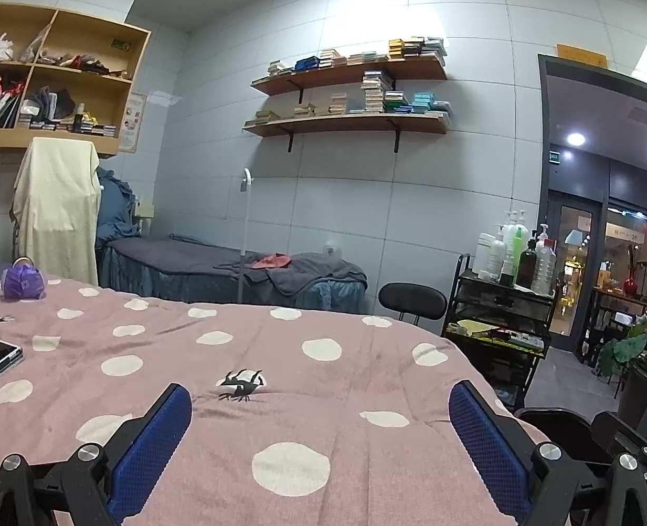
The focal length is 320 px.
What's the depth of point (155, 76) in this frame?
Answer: approx. 2.51 m
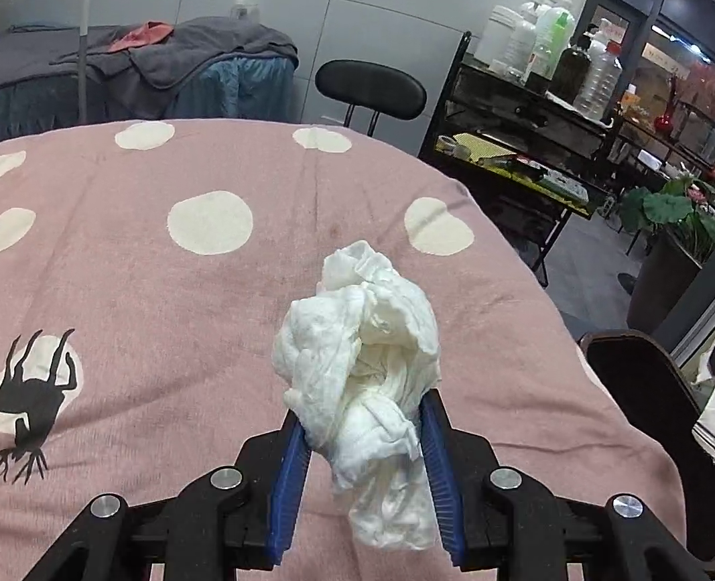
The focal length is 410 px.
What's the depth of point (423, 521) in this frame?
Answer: approx. 0.10 m
